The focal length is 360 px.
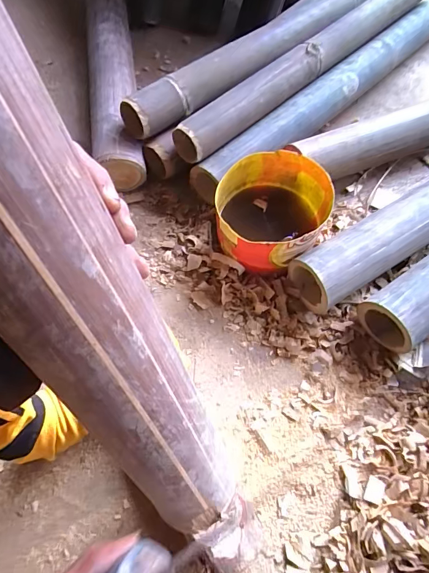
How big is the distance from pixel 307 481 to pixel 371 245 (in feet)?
0.954

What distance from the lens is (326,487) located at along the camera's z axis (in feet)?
1.341

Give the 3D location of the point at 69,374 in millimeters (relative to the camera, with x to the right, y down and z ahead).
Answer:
(-72, 44, 177)

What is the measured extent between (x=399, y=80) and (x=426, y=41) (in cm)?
9.6

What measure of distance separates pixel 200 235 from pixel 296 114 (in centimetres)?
23.8

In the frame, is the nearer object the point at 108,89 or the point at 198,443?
the point at 198,443

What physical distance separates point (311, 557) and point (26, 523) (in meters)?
0.308

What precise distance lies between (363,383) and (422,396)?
7.0 cm

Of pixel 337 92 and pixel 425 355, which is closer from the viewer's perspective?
pixel 425 355

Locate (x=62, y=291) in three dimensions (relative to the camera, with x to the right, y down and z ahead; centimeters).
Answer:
(-6.6, 0.2, 15.3)

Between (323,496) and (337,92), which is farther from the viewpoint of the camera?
(337,92)

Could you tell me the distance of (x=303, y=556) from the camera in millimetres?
377

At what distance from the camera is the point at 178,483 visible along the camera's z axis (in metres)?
0.253

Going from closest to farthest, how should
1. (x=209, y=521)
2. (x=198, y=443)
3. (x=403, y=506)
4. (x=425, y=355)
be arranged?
(x=198, y=443) < (x=209, y=521) < (x=403, y=506) < (x=425, y=355)

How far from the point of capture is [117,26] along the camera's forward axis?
24.76 inches

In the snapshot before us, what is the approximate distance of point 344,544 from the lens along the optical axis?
37.6cm

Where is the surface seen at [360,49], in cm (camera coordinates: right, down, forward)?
(24.3, -39.4, 59.3)

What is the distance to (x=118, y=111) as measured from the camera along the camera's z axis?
0.538 m

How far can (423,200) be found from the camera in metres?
0.475

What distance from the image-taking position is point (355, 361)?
1.498 feet

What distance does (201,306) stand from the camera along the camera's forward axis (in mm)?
496

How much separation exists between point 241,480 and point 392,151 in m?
0.515

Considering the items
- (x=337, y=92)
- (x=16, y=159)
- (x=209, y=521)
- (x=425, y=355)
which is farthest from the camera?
(x=337, y=92)
